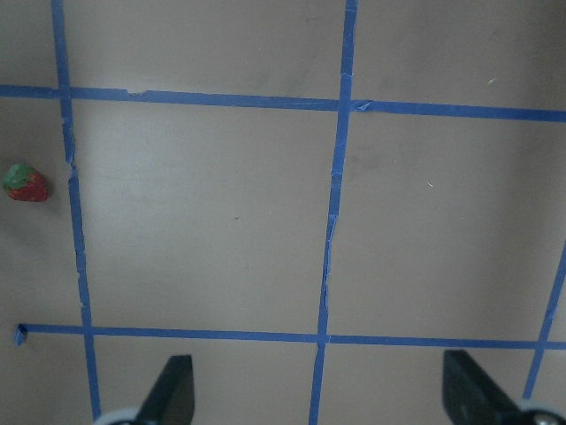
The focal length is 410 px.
**In a straight line, how far is the strawberry at column 24, row 183 from the fingertips? Roughly is fine.**
31 cm

